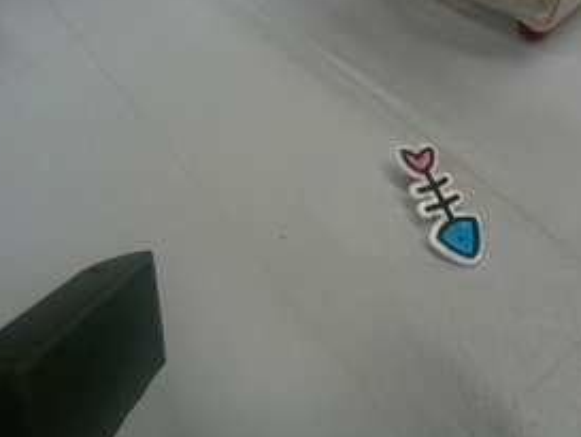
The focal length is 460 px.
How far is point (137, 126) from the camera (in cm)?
23.4
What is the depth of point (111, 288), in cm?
7.4
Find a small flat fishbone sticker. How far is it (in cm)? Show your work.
Location: (439, 205)
Edges: (417, 213), (461, 196)
Apparent span = sqrt((461 - 417)^2 + (213 - 196)^2) = 47 px
Actual span: about 2.0 cm
Distance = focal length * actual span / apparent span = 460 * 2.0 / 47 = 19.6 cm
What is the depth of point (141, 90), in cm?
24.7
